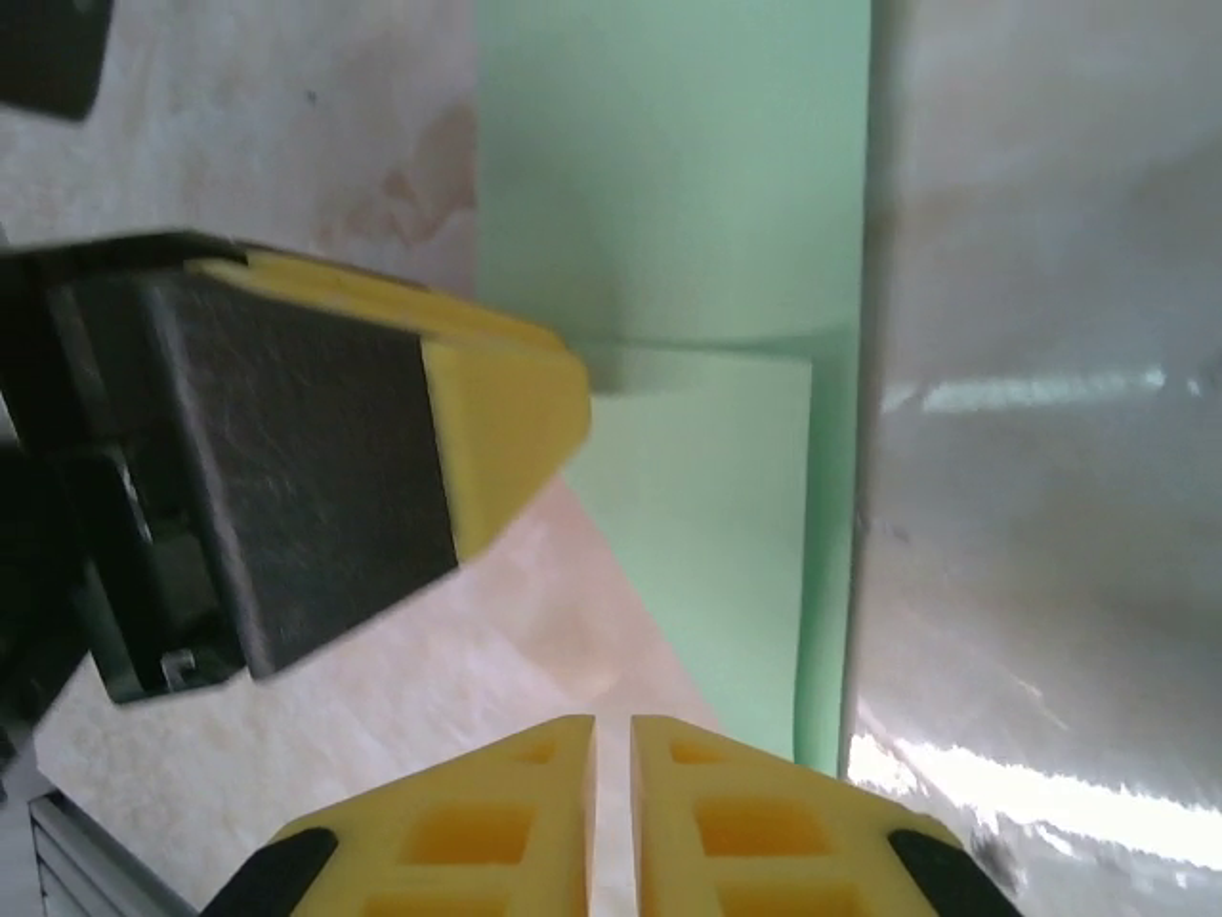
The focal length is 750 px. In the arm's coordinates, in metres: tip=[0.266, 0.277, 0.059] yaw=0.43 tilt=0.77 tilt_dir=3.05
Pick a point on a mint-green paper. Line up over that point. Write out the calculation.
Mint-green paper: pixel (673, 144)
Going straight down, the gripper lands at: (800, 643)
Gap right in the image ≈ -0.025 m
Gap up in the image ≈ 0.090 m
Image right, in the arm's axes = (cos(yaw), sin(yaw)) = (cos(0.43), sin(0.43)) = (0.909, 0.417)
Image up, in the arm's axes = (-sin(yaw), cos(yaw)) = (-0.417, 0.909)
Move = gap right × image right + gap up × image up = -0.025 × (0.909, 0.417) + 0.090 × (-0.417, 0.909) = (-0.060, 0.071) m
Goal = tip + move = (0.266, 0.277) + (-0.060, 0.071) = (0.206, 0.348) m
Distance to move = √((-0.060)² + 0.071²) = 0.093 m
Lined up before moving (within 0.02 m)? 0.093 ≥ 0.02, so no
